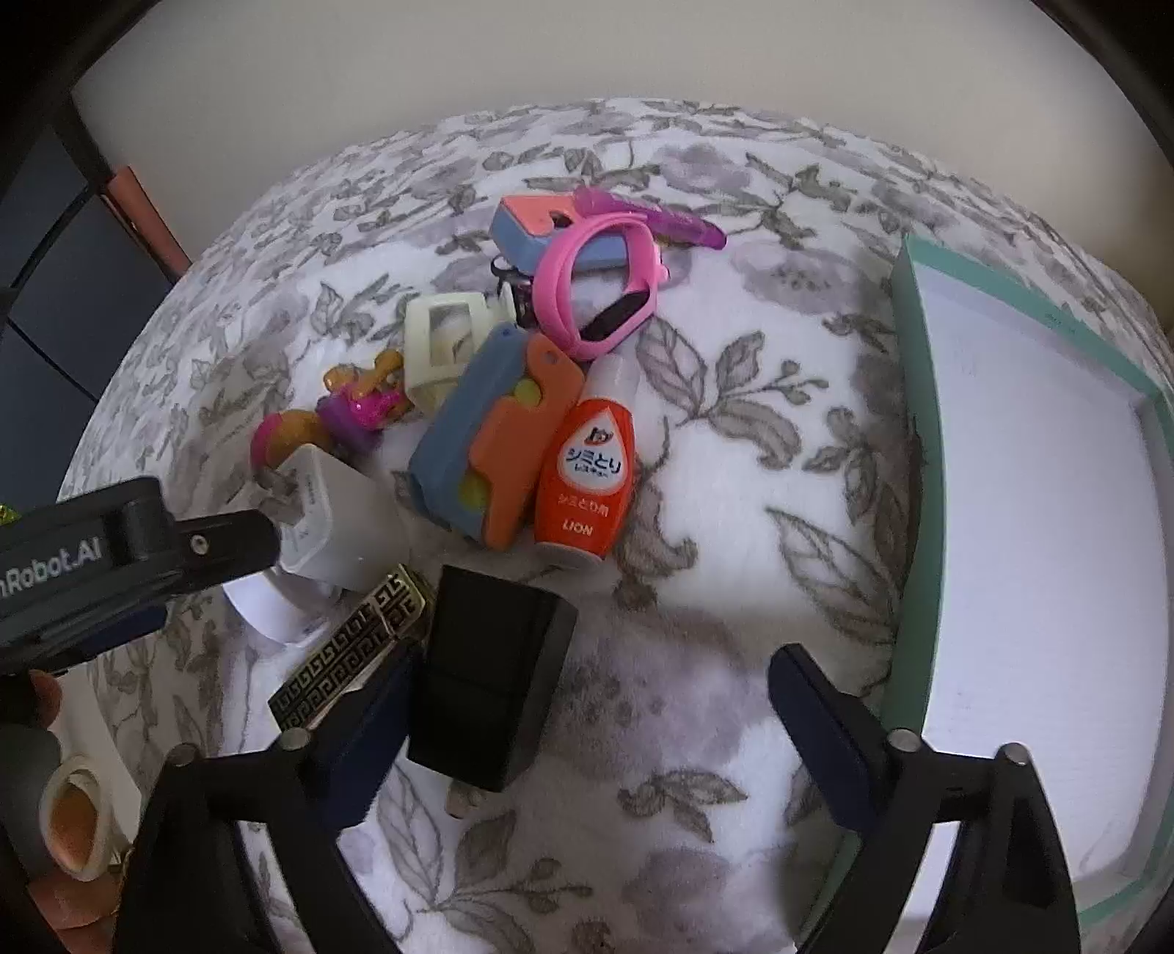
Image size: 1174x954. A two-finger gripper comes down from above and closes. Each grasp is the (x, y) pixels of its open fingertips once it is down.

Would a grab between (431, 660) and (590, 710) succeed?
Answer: Yes

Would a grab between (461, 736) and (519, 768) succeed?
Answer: No

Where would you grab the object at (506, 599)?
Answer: [[416, 647], [610, 719]]

